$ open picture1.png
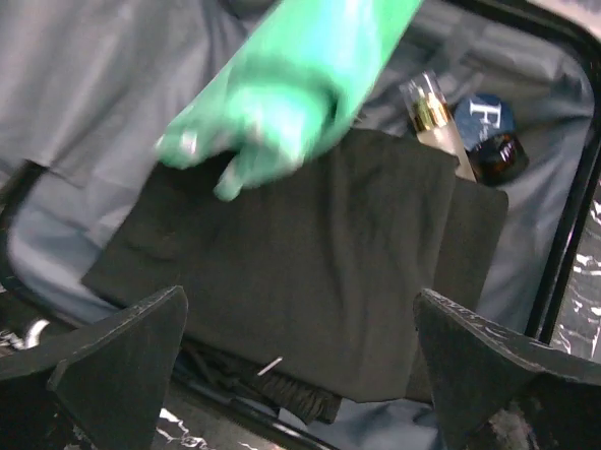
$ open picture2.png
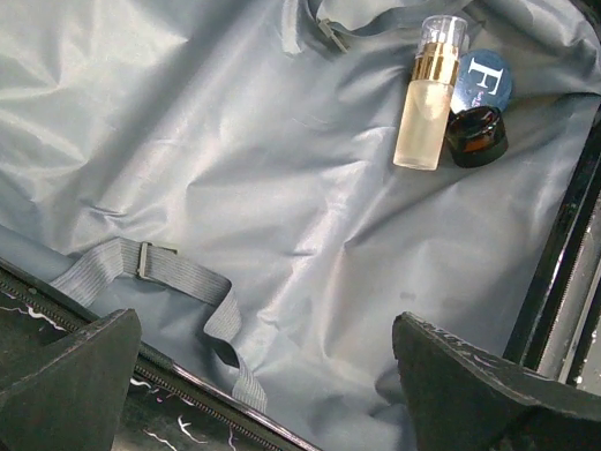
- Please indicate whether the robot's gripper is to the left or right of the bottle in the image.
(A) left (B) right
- (A) left
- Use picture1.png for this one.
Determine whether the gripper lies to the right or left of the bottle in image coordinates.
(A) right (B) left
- (B) left
